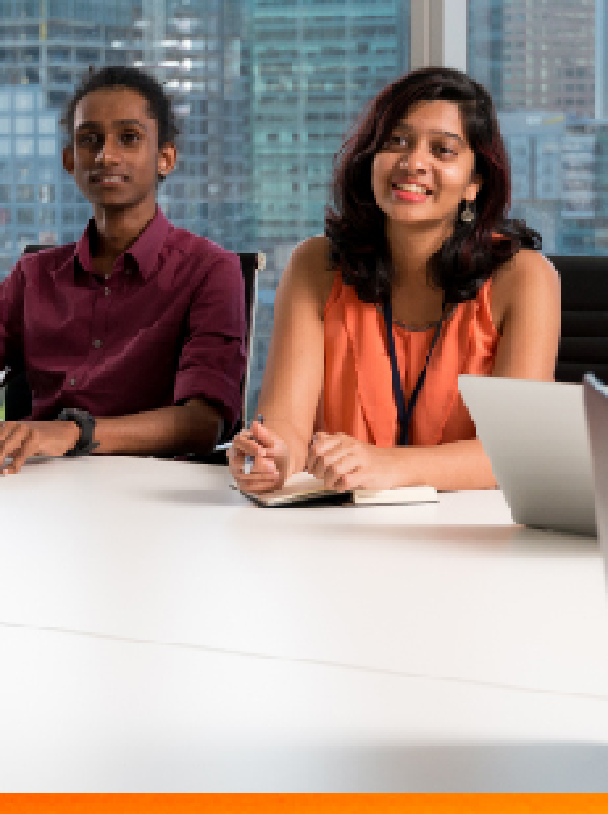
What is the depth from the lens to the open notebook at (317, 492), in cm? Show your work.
Edges: (245, 492), (436, 491)
Actual span across the view ≈ 29.6 cm
Span in the image = sqrt((436 - 245)^2 + (492 - 491)^2) = 191 px
Focal length ≈ 1420 px
Distance = focal length * actual span / span in the image = 1420 * 29.6 / 191 = 220.1 cm
